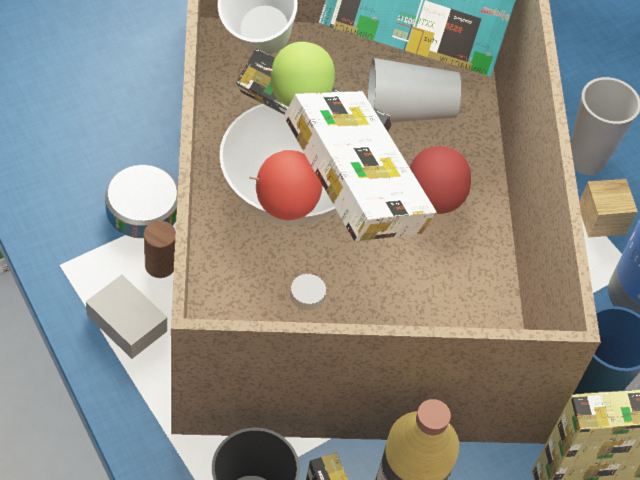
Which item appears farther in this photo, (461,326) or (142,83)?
(142,83)

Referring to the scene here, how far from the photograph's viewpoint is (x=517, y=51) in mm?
1607

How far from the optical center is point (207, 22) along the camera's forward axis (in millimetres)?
1738

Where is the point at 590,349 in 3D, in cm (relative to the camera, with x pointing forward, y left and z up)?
(127.8, -25.5, -10.3)

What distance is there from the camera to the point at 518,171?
1.579 metres

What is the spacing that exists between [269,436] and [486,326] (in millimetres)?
314

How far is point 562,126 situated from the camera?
141.0 centimetres

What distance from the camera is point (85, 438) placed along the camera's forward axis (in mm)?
2365

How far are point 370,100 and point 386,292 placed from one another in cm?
27.6

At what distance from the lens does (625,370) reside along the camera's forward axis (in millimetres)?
1378

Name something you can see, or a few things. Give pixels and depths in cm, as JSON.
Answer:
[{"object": "box", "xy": [359, 165], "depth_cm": 142.2}, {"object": "cube", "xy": [607, 208], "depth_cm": 157.3}]

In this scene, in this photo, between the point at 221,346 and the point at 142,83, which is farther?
the point at 142,83

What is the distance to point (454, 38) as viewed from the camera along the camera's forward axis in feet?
5.095

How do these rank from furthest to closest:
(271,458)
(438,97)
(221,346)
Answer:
(438,97), (271,458), (221,346)

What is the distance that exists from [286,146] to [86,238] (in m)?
0.263

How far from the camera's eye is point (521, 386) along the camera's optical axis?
4.391ft

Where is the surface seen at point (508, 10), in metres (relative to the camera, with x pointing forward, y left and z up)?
(1.562, -0.218, 0.265)

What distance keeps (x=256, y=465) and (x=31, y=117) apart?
0.535 metres
